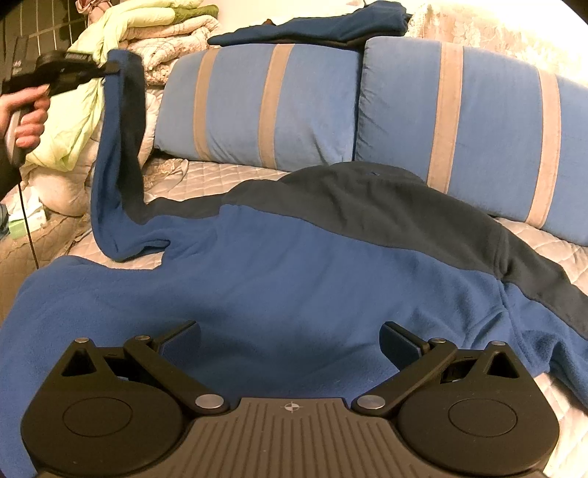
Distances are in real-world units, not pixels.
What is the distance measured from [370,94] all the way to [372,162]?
0.131 metres

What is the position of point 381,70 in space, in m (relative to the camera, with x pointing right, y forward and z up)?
(0.158, 0.394, 0.338)

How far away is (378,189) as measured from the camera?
393 mm

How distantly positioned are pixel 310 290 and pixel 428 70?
42.2 centimetres

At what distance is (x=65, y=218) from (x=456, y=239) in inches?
32.77

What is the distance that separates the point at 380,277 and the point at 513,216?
1.020 ft

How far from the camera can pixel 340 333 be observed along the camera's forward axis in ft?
0.816

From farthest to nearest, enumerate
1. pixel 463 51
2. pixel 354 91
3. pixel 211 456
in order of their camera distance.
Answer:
pixel 354 91, pixel 463 51, pixel 211 456

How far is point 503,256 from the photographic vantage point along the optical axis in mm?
279

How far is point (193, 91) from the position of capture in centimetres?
55.7

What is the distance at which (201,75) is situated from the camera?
0.537 m

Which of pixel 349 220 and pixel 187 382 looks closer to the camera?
pixel 187 382

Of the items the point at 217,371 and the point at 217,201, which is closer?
the point at 217,371

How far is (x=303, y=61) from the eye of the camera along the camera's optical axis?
45.7 cm

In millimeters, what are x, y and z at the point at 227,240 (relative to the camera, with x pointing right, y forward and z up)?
(-91, 369, 24)

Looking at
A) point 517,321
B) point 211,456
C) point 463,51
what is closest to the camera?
point 211,456

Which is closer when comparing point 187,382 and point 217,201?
point 187,382

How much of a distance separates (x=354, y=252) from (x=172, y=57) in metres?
0.773

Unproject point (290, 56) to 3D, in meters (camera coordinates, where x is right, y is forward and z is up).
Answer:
(-0.007, 0.461, 0.419)

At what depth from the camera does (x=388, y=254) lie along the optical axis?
33.2 centimetres

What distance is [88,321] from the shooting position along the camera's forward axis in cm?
24.1

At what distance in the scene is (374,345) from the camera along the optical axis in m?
0.216

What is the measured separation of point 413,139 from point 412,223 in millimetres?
174
